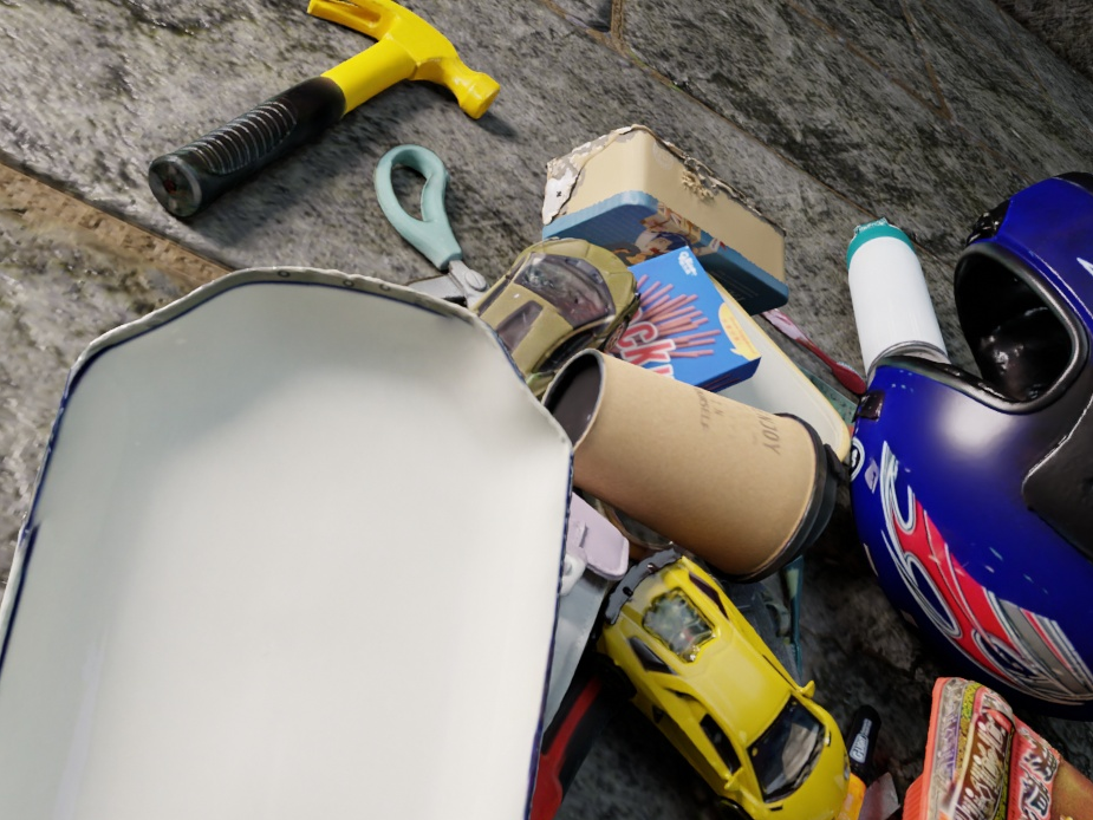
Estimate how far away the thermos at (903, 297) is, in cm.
92.5
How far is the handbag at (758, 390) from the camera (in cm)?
64.6
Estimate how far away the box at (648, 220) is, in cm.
71.2
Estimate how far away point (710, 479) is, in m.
0.49
